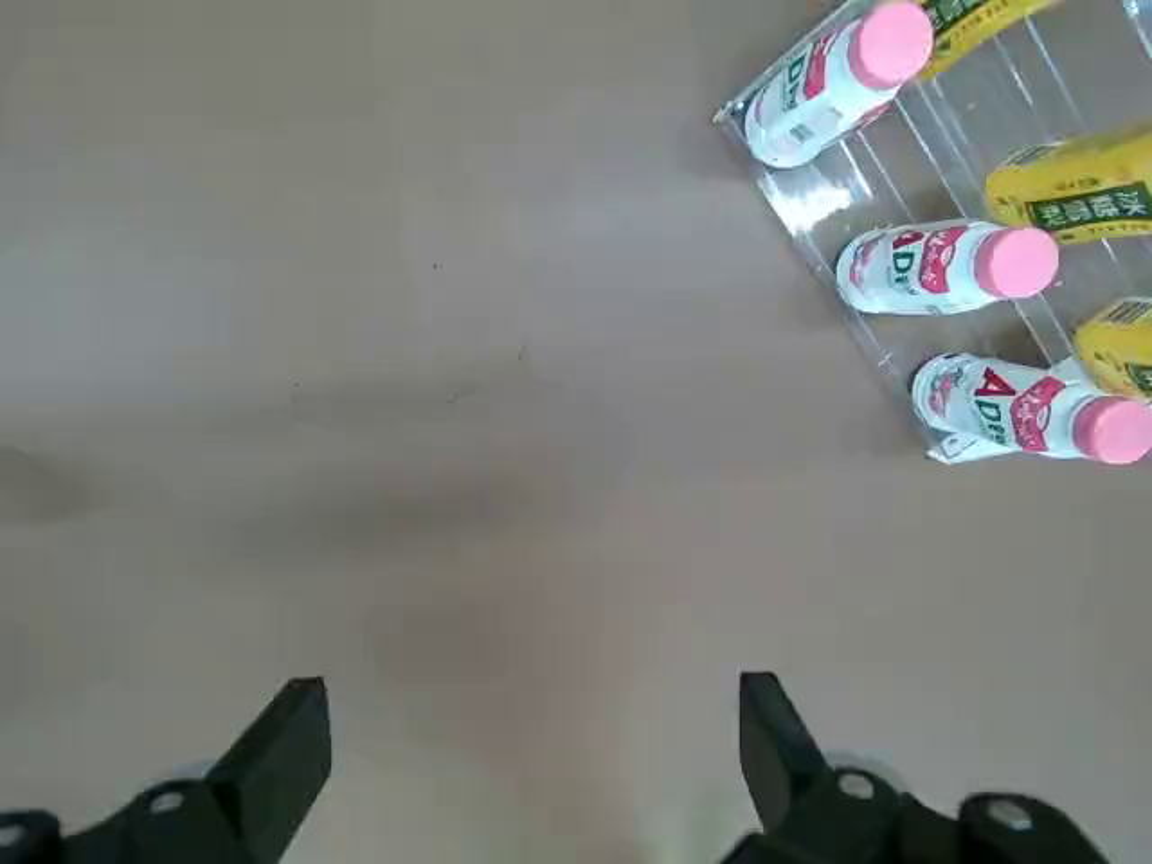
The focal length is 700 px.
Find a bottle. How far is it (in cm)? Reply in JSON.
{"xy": [841, 80], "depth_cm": 38.7}
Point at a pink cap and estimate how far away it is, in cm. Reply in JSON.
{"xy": [1017, 260], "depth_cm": 38.3}
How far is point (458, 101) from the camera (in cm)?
54.3
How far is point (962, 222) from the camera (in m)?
0.435
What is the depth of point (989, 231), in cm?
39.9
